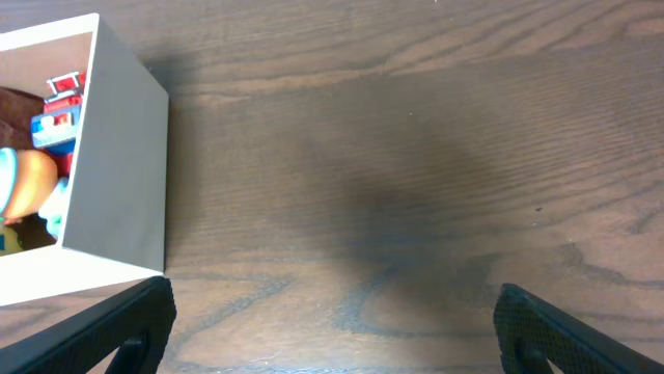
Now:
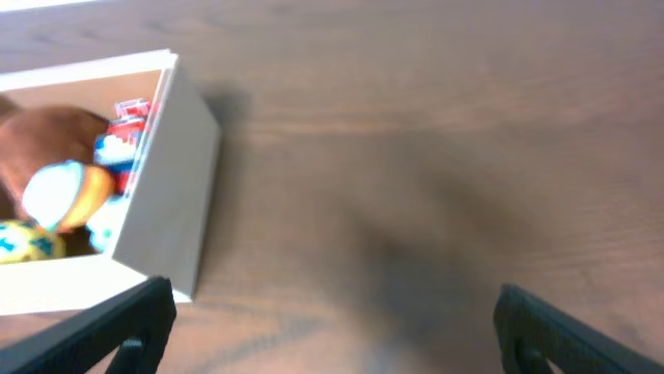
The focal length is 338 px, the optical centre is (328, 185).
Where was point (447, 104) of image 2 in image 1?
[406, 46]
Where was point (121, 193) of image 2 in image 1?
[68, 176]
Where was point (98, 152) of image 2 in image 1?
[35, 133]
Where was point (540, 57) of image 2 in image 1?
out of view
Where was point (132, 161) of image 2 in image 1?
[73, 139]
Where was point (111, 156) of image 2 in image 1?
[47, 137]
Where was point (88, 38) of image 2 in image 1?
out of view
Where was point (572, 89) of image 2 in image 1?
[531, 20]
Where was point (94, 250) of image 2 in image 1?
[51, 239]
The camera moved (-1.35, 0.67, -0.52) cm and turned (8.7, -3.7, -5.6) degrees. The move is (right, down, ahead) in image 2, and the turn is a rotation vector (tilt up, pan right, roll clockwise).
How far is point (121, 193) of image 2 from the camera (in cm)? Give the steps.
Same point in image 1: (68, 176)
Lens distortion: small
With the camera's turn undone = (68, 176) rotated by (-8.7, 3.7, 5.6) degrees = (100, 203)
Parallax in x = 100 - 121 = -21 px
Pixels from centre = 100 - 328 = -228 px
Depth = (focal length * move right - pixels from centre * move ahead) / parallax = (338 * (-1.35) - (-228) * (-0.52)) / (-21) = (-456.3 - 118.56) / (-21) = -574.86 / (-21) = 27.4 cm
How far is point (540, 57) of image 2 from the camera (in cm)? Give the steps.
Same point in image 1: out of view, so can't triangulate
Depth ≈ 36.8 cm
